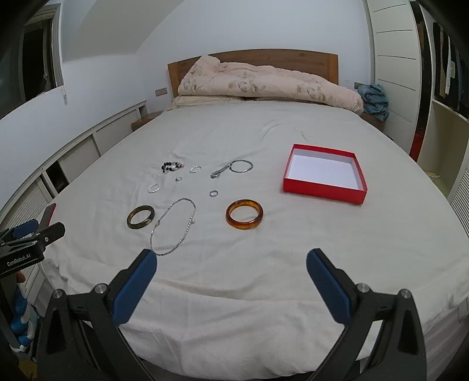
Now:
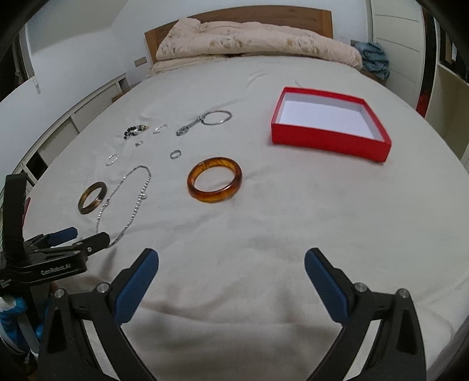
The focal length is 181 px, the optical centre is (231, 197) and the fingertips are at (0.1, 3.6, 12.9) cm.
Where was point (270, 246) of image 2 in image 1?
[281, 256]
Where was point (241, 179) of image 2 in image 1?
[262, 215]
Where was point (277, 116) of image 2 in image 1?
[287, 169]
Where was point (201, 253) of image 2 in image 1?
[237, 259]
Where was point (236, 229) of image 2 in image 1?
[259, 246]
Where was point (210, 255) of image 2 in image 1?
[243, 260]
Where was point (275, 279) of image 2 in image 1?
[285, 274]
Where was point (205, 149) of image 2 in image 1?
[236, 192]
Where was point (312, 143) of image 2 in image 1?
[311, 193]
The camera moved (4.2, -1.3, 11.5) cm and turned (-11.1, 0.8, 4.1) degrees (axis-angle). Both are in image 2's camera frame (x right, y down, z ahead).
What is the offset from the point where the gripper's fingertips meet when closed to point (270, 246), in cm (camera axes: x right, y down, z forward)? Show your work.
In image 1: (281, 256)
Lens distortion: too large to triangulate
Depth by eye ~ 16.4 cm
Right of the camera ~ 3.6 cm
Down from the camera ~ 4.6 cm
Offset = (right, down, depth) - fingertips = (3.6, 4.6, 16.4) - (0.1, 3.6, 12.9) = (3.5, 1.0, 3.5) cm
Between the fingers? no
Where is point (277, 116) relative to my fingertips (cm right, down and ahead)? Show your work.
In image 1: (287, 169)
Lens distortion: too large to triangulate
Depth by eye ~ 28.4 cm
Right of the camera ~ 7.9 cm
Down from the camera ~ -14.2 cm
Offset = (right, down, depth) - fingertips = (7.9, -14.2, 28.4) - (0.1, 3.6, 12.9) = (7.8, -17.8, 15.5) cm
Between the fingers? no
